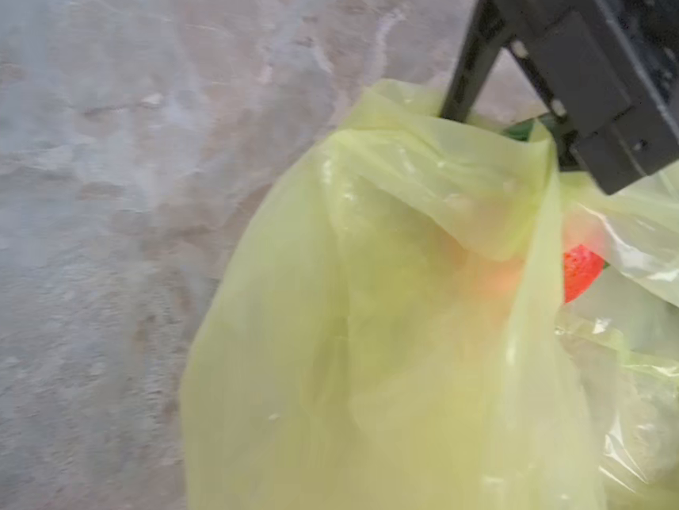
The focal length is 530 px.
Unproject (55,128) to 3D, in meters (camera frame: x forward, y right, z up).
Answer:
(0.264, -0.113, 0.047)

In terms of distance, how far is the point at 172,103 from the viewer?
0.901 feet

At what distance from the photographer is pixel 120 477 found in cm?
21.1

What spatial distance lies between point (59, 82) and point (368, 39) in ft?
0.467

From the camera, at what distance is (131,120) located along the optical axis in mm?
269

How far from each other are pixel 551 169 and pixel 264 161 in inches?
5.68

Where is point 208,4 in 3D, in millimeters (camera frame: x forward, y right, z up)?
(299, -59, 112)

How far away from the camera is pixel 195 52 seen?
0.287 meters

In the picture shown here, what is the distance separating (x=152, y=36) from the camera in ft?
0.944

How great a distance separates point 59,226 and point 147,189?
35 millimetres

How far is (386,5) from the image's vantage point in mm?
314

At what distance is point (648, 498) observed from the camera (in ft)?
0.704

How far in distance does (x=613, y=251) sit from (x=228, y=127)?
18.2 centimetres

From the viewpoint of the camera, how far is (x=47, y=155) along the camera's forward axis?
0.259 meters

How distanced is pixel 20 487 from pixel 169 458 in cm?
4.7

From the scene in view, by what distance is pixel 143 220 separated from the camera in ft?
0.825

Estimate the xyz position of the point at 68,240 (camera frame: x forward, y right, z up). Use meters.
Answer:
(0.245, -0.104, 0.003)
